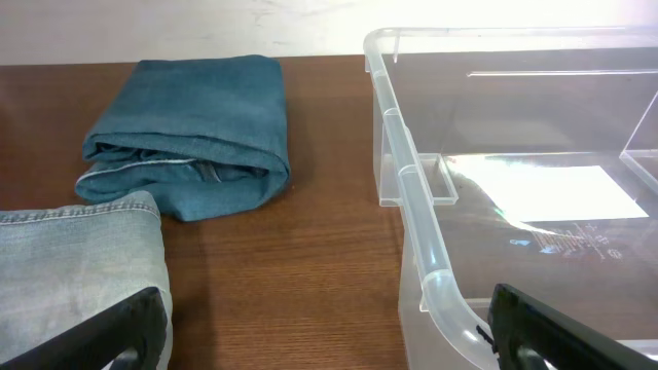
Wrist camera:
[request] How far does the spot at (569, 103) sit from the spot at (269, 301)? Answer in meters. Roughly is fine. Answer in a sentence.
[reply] The estimated distance from the spot at (569, 103) to the spot at (269, 301) is 0.34 meters.
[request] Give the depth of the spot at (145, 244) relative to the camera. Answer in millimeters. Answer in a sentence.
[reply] Seen from the camera, the spot at (145, 244) lies at a depth of 241 millimeters.
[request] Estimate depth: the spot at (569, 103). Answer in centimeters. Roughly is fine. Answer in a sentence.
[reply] The estimated depth of the spot at (569, 103) from the camera is 33 centimeters.
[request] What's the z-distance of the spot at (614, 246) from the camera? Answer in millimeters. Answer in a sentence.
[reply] The distance between the lens and the spot at (614, 246) is 282 millimeters.
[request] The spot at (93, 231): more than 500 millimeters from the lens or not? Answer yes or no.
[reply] no
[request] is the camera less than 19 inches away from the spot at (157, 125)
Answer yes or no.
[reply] yes
